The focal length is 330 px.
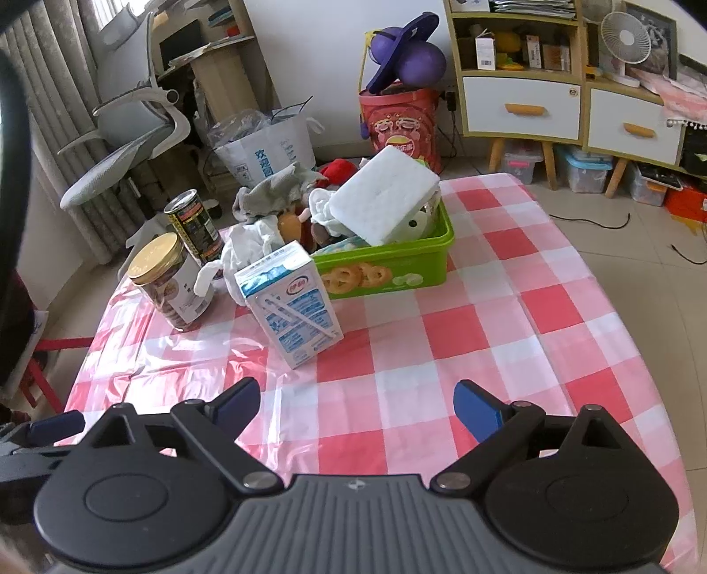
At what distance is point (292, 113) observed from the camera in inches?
42.08

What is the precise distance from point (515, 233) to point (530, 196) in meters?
0.107

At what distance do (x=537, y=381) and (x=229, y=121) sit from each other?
1239 millimetres

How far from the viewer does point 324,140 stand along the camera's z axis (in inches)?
52.21

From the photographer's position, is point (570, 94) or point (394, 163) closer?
point (394, 163)

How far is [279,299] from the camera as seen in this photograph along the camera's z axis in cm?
26.3

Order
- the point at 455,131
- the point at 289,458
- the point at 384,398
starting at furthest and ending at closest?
the point at 455,131 > the point at 384,398 > the point at 289,458

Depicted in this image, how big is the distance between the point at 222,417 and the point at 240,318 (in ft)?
1.006

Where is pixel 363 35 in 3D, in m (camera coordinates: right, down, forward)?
(0.027, -1.004, 0.912)

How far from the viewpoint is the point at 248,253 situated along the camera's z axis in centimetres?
31.9

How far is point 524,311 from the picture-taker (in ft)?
0.980

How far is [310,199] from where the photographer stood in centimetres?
34.6

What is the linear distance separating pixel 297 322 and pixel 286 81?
52.04 inches

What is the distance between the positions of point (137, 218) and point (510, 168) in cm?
173.0

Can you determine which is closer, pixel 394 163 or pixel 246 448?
pixel 246 448

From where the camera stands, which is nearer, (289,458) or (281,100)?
(289,458)

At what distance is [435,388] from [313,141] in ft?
4.489

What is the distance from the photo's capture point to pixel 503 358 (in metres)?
0.272

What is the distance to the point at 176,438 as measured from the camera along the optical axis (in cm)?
7.7

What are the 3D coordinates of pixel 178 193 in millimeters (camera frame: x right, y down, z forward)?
(-981, -629, 1564)

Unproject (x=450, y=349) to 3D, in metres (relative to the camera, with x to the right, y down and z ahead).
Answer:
(0.086, 0.039, 0.292)

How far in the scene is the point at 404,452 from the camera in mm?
237

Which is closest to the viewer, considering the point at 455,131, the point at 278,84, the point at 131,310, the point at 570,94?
the point at 131,310
